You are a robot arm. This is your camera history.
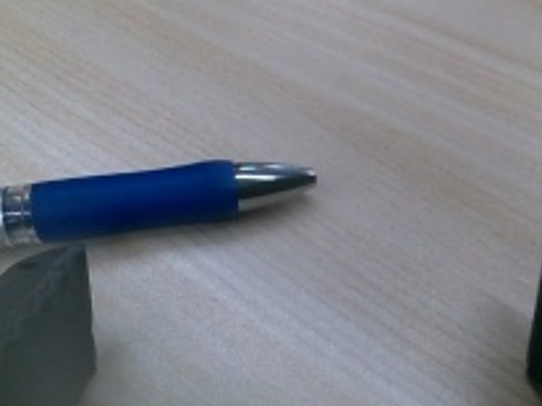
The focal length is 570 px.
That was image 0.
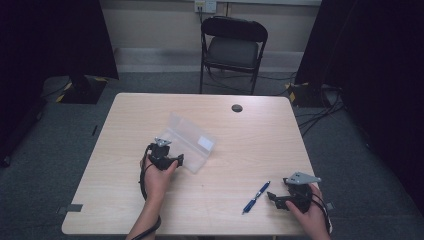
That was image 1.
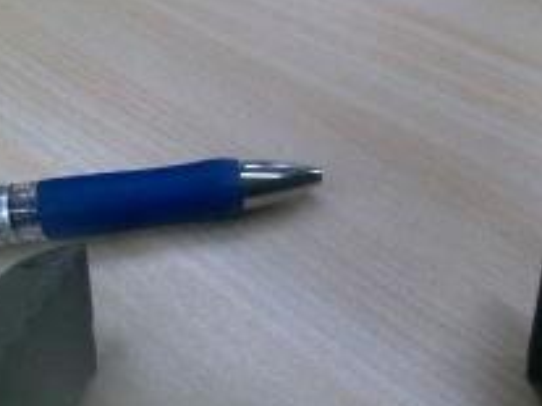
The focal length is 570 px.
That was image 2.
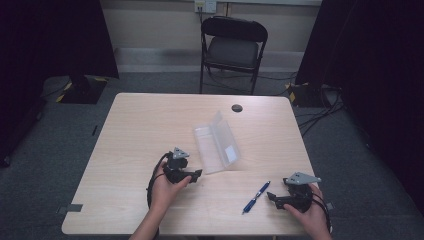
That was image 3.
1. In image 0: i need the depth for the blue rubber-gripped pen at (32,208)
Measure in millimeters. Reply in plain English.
The depth of the blue rubber-gripped pen at (32,208) is 105 mm.
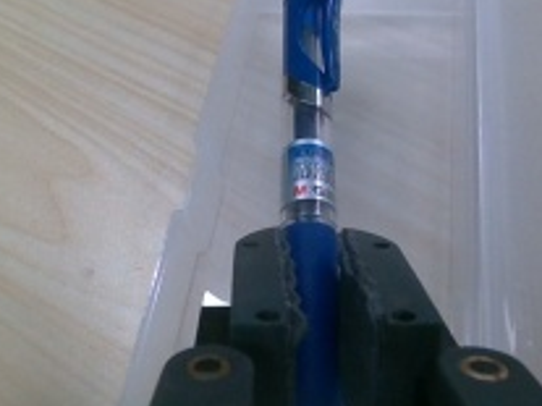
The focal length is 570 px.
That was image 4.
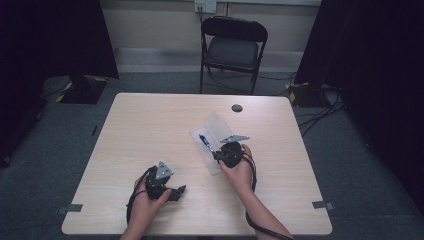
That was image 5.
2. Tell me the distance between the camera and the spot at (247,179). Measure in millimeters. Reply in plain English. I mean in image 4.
The z-distance from the camera to the spot at (247,179) is 167 mm.
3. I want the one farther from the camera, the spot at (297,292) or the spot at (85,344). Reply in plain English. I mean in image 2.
Between the spot at (85,344) and the spot at (297,292), the one that lies farther from the camera is the spot at (297,292).
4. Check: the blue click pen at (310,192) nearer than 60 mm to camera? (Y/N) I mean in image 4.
N
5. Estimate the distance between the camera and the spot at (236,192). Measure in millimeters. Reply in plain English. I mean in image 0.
The distance between the lens and the spot at (236,192) is 111 mm.
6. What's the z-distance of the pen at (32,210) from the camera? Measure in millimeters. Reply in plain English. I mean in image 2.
In camera coordinates, the pen at (32,210) has a depth of 106 mm.
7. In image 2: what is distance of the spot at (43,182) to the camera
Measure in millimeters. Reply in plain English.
From the look of it, the spot at (43,182) is 109 mm from the camera.
